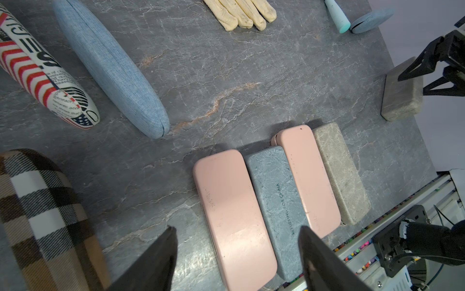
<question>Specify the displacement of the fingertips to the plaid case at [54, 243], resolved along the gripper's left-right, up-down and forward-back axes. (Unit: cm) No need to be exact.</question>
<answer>The plaid case is 14 centimeters left, 3 centimeters down and 2 centimeters forward.</answer>
